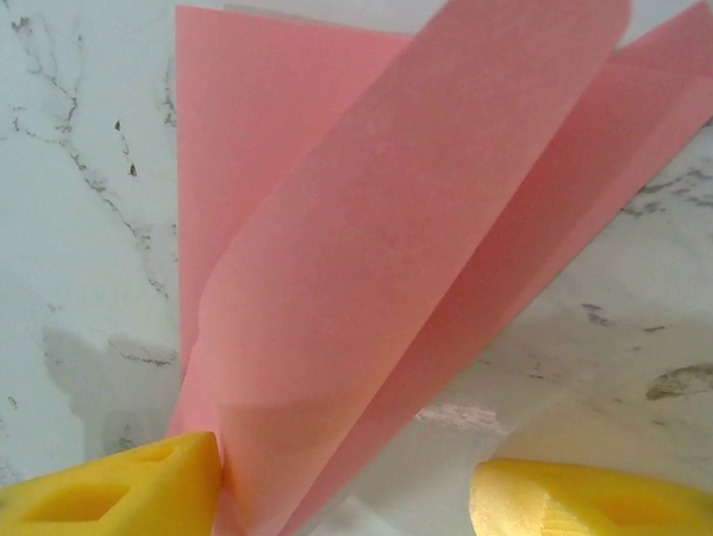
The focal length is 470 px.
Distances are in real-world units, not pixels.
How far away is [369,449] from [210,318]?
0.146 feet

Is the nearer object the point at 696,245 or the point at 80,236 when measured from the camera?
the point at 696,245

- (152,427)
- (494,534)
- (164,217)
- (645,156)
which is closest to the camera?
(645,156)

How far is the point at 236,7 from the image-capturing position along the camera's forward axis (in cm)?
8.3

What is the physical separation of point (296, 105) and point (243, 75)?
12 millimetres

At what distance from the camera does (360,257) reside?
0.082 meters

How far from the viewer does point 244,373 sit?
0.099 metres

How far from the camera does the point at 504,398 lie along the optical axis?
8.2 cm

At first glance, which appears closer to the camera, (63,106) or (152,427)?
(63,106)

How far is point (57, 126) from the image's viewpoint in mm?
113

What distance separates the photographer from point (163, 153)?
0.101 m

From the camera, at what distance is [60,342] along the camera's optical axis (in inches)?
5.52

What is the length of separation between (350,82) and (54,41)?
7.5cm

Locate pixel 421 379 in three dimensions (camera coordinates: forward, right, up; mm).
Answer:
(86, 12, -21)

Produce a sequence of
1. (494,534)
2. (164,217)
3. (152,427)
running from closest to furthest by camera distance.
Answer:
(494,534) < (164,217) < (152,427)

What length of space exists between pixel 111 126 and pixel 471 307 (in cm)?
8.8

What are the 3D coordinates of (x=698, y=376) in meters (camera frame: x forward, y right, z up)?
(0.067, 0.050, -0.016)

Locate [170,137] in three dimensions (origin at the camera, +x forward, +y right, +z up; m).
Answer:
(0.098, -0.039, 0.027)

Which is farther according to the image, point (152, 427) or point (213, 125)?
point (152, 427)

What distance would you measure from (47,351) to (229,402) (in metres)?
0.081

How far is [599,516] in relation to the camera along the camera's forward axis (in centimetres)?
6.1

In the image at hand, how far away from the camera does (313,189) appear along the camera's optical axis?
8.2cm

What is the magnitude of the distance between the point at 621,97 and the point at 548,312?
3.3 cm
